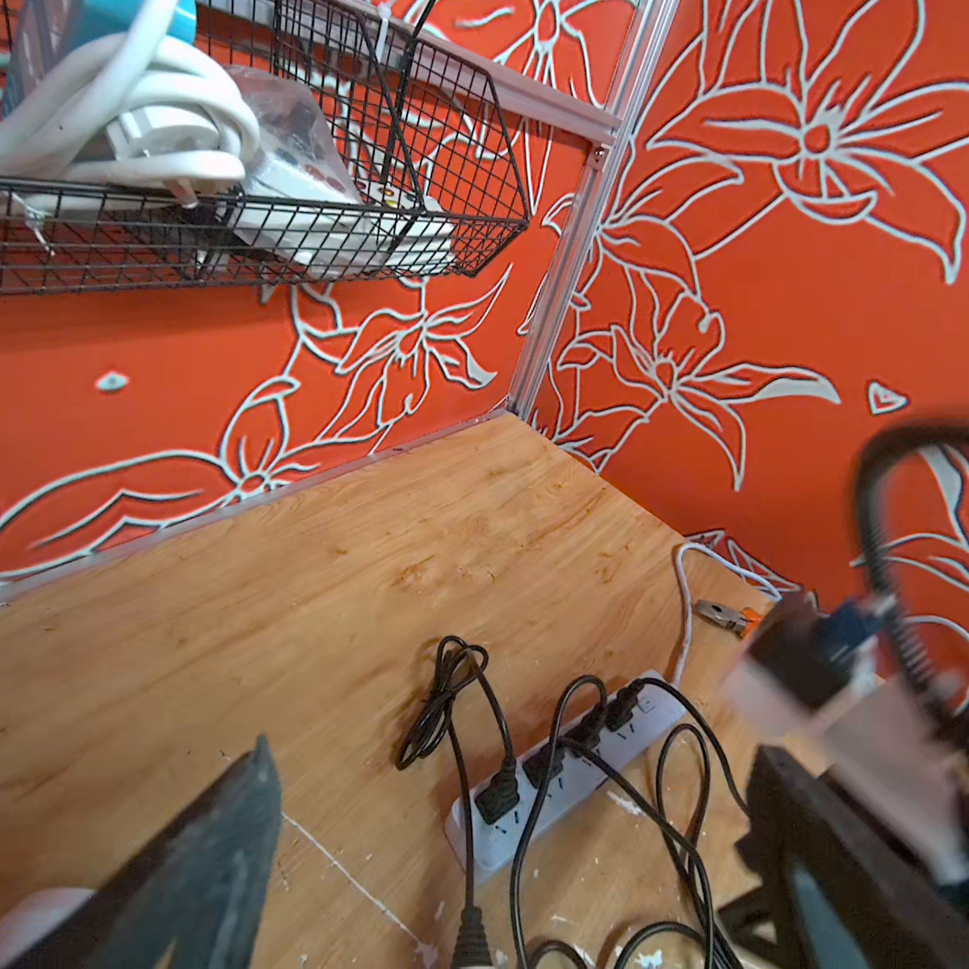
how far r the fingers from the black plug near 497,799
In cm, please. Round it.
Answer:
31
The power strip near 659,711 — left of the gripper or not? Answer yes or no.
Answer:
No.
Estimate how much forward motion is left before the fingertips come level with the power strip near 659,711. In cm, please. Round it.
Answer:
28
